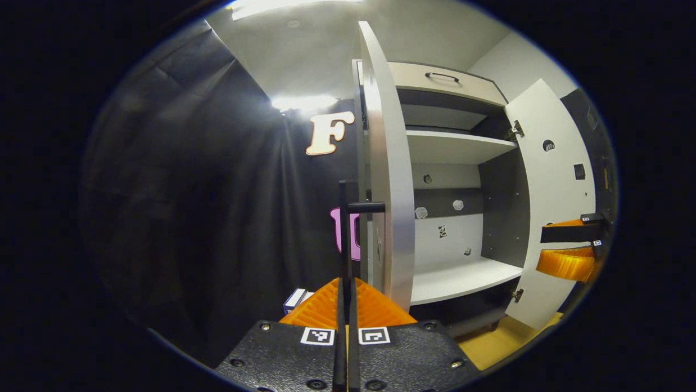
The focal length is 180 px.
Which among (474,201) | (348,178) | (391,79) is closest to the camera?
(391,79)

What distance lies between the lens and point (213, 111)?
1.484 ft

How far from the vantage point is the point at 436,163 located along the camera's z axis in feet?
2.060

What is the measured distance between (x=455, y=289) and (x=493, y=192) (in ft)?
1.446

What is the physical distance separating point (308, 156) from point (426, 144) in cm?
73.4

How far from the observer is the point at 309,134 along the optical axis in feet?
3.374

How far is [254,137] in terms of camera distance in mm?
750

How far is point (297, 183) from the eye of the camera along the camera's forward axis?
989 millimetres

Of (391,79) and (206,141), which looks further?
(206,141)

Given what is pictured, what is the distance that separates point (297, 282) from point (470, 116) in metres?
1.223

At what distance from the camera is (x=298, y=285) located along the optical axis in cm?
88.4

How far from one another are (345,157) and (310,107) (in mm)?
496

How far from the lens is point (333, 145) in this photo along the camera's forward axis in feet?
3.304

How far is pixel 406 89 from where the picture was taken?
0.387 metres

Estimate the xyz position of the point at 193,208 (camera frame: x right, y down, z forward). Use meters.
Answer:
(-0.500, 0.042, 0.419)

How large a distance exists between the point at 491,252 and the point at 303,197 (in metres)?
0.974

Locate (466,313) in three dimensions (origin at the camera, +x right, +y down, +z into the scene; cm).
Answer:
(44.8, 50.0, 41.8)

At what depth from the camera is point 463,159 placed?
549mm

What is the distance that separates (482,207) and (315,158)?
90.9 centimetres

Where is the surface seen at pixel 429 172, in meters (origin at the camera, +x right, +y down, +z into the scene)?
(0.319, -0.105, 0.650)

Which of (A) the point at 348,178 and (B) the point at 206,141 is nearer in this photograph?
(B) the point at 206,141

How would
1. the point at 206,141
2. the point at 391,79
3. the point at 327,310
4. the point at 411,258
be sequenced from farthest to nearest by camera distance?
the point at 206,141 > the point at 391,79 > the point at 411,258 > the point at 327,310
